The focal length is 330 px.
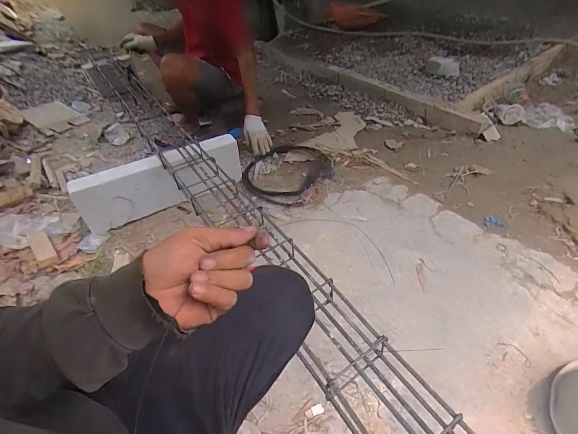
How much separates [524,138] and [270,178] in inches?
47.29

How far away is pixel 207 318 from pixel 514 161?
1556 millimetres

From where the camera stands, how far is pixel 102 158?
161.5cm

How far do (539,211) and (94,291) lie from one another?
139.4 cm

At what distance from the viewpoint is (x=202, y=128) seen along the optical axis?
1.87m

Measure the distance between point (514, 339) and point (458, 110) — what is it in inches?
46.52

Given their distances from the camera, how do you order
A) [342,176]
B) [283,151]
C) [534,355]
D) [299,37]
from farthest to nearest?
[299,37]
[283,151]
[342,176]
[534,355]

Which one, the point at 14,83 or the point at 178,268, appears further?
the point at 14,83

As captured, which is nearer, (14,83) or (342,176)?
(342,176)

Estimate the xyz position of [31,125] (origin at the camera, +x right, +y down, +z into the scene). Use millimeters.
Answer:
(-1435, -508, 1825)

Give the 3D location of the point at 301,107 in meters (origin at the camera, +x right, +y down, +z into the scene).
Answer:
(0.073, -0.654, 1.961)

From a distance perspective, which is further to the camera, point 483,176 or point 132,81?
point 132,81

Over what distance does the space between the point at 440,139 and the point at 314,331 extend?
1.17 metres

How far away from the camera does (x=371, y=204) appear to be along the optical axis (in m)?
1.23

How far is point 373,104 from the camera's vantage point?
1862mm

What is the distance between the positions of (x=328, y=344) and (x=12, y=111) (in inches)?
85.85

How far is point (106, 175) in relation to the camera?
1101 mm

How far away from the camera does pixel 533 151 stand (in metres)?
1.45

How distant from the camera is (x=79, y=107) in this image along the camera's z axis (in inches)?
79.20

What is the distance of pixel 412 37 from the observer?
220.7 cm

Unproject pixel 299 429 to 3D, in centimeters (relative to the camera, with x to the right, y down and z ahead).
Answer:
(2.3, 46.0, 70.9)

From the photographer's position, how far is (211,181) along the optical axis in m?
1.07

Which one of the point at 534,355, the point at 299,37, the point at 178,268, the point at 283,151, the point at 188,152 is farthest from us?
the point at 299,37
